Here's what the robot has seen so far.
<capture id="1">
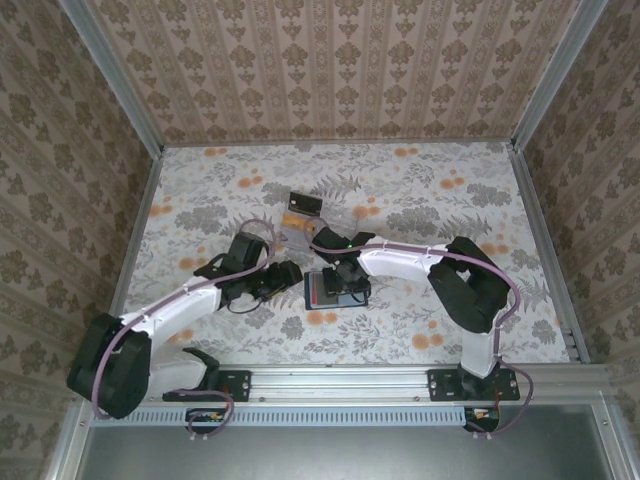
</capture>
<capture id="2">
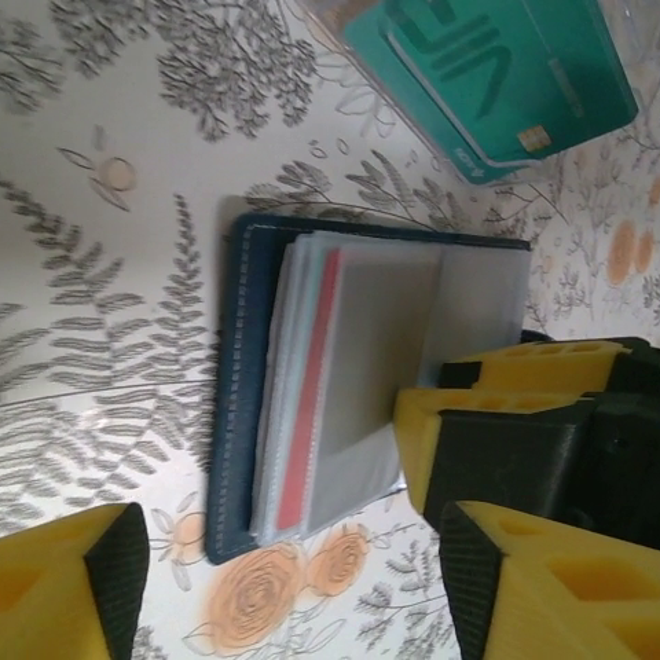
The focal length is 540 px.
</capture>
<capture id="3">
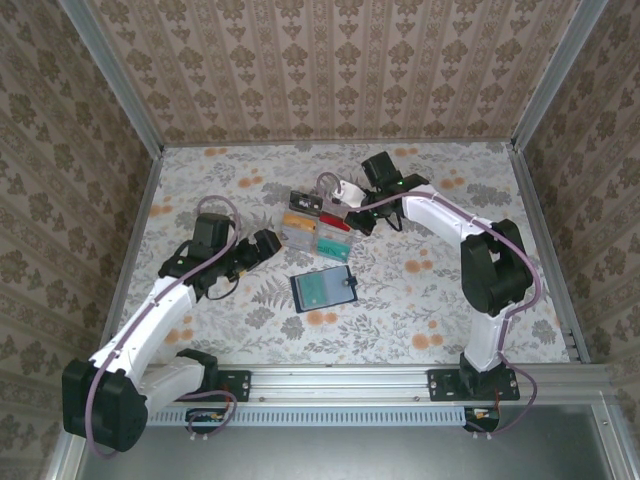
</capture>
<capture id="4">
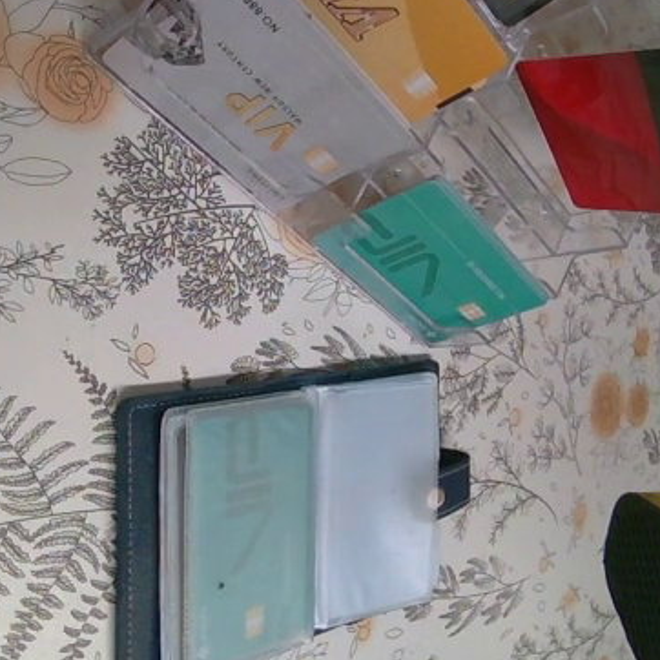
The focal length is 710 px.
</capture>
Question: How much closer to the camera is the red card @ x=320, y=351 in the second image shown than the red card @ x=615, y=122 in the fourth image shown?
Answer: 3.2in.

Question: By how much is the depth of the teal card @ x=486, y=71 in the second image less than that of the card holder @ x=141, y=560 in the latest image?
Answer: 2.8in.

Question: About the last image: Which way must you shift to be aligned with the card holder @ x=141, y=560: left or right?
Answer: Left.

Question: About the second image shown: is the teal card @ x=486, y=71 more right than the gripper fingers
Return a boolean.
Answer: True

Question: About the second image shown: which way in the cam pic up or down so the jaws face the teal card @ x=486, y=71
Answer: Up.

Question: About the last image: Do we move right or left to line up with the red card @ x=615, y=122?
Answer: Right.

